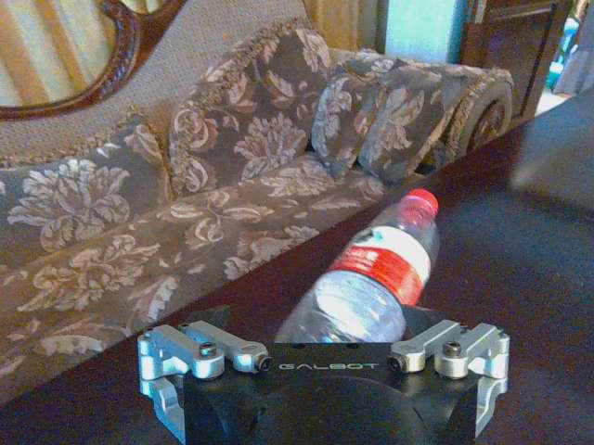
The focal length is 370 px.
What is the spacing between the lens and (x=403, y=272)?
23.2cm

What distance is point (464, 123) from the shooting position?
1.070m

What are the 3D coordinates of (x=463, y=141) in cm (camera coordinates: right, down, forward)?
(49.8, -26.0, 109.8)

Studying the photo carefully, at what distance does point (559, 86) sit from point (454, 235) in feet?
13.457

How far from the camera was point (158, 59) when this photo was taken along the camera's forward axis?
49.90 inches

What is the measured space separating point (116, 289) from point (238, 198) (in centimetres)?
45.9

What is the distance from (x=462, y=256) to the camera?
32.0cm

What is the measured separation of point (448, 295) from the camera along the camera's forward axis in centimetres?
28.5

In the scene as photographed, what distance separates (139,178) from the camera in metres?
1.121

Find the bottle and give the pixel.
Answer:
(371, 279)

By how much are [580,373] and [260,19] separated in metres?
1.492

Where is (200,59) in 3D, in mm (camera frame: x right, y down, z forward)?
(-354, -602, 1305)

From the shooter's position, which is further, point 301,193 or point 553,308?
point 301,193

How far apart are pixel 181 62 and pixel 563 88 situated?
3682 millimetres

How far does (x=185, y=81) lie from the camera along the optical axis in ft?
4.247

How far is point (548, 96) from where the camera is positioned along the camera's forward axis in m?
3.266

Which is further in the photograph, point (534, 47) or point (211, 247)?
point (534, 47)

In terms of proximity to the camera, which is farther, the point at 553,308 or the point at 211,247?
the point at 211,247
